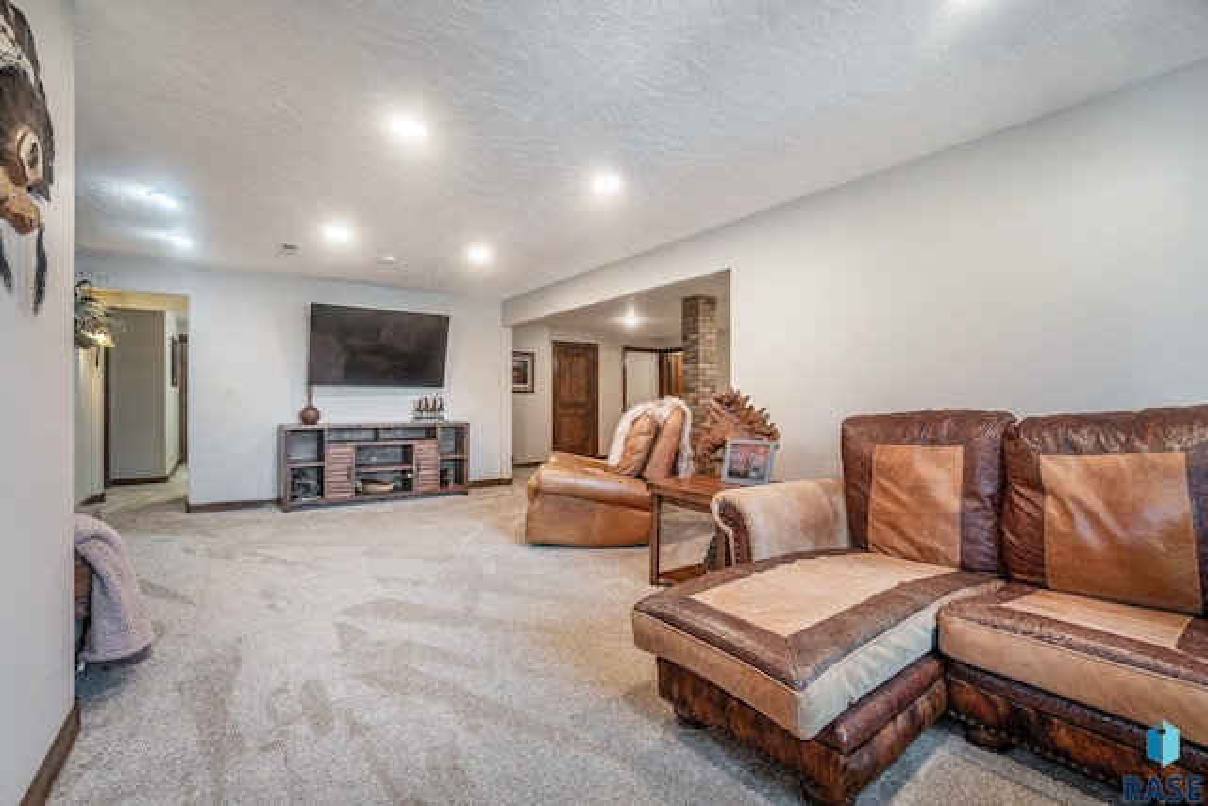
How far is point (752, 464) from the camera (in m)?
2.809
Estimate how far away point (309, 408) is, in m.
5.199
